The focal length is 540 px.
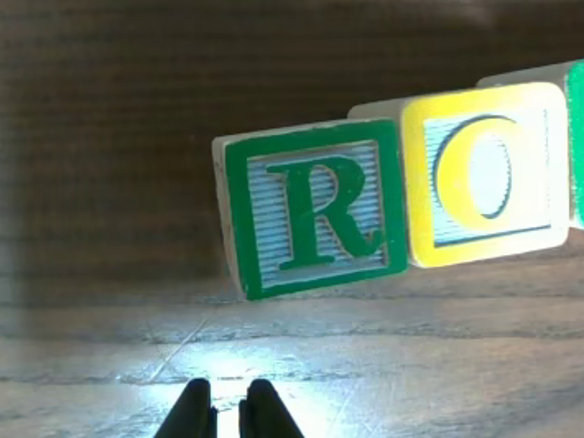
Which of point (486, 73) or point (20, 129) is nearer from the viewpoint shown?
point (20, 129)

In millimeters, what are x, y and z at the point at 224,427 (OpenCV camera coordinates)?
(-16, 50, 127)

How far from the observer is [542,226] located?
10.1 centimetres

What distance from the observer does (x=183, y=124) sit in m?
0.114

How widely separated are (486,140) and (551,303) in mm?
63

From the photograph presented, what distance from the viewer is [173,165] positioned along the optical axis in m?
0.115

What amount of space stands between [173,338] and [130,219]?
0.096 feet

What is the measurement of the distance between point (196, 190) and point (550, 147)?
68mm

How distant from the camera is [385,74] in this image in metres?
0.122

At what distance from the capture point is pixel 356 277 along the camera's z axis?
0.095 metres

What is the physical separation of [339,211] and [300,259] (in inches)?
0.41

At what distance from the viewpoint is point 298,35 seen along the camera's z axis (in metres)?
0.116

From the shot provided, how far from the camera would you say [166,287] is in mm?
119

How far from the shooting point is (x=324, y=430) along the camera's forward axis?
13.3 cm

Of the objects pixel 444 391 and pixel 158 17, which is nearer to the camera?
pixel 158 17

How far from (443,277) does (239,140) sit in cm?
6.9

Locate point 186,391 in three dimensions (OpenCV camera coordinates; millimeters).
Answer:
(-18, 29, 88)

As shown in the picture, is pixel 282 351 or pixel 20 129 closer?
pixel 20 129

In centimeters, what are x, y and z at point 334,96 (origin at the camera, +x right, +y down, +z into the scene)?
(0.9, -2.7, 12.0)

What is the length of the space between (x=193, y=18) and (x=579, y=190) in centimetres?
8.1

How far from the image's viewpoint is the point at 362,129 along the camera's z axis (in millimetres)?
92
